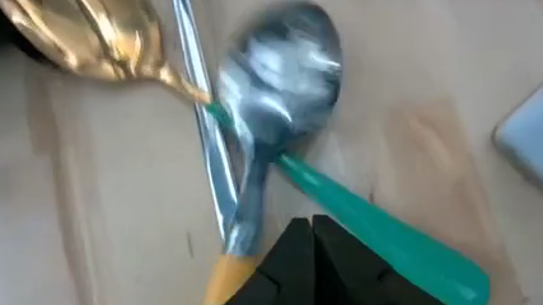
> Is the spot at (433,209) more than 200mm from where the picture was taken?
no
> What's the depth of the spot at (168,123) in this frame (millimetres)?
It's roughly 150mm from the lens.
> Estimate depth: the spot at (396,117). (Unit: millimetres)
Depth: 146mm.
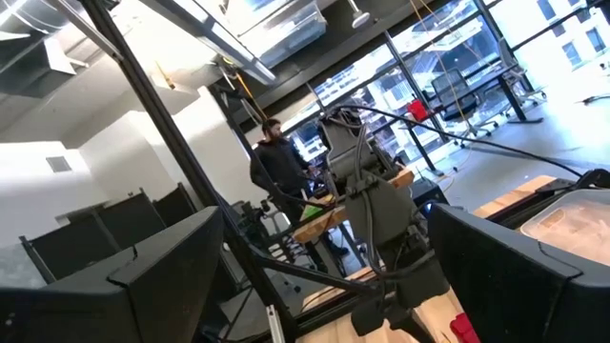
> Is the spot at (512,173) more than 7000mm from where the picture was taken?
no
> What's the depth of the spot at (527,66) in this frame (millimetres)?
It's roughly 4172mm from the lens.
> Estimate depth: the spot at (532,43). (Unit: millimetres)
Depth: 4113mm.
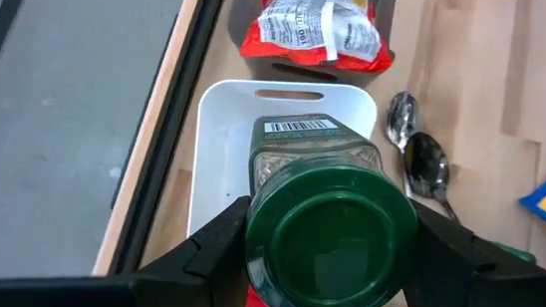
> Is the spot at (486,162) more than 500mm from where the picture was taken?
no
> What's the depth of the spot at (472,277) in this frame (millimetres)?
It's roughly 61mm from the lens.
> Estimate depth: the spot at (119,131). (Unit: millimetres)
Depth: 1257mm.
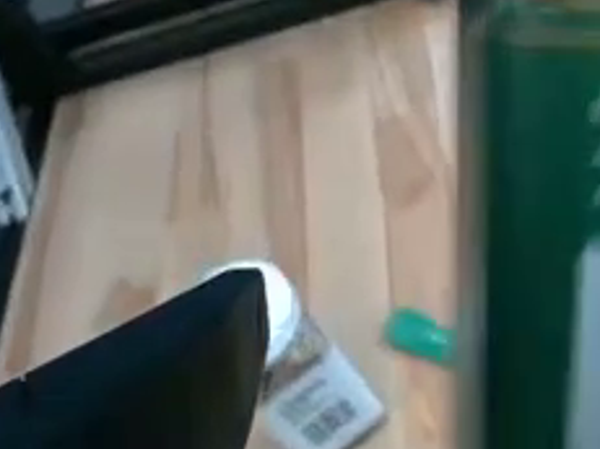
> Is the spot at (318,429) more than 200mm from where the picture was taken?
yes
> What's the depth of the spot at (216,253) in this frame (millimetres)?
It's roughly 508mm from the lens.
> Estimate depth: the spot at (133,115). (Unit: millimetres)
Depth: 616mm.
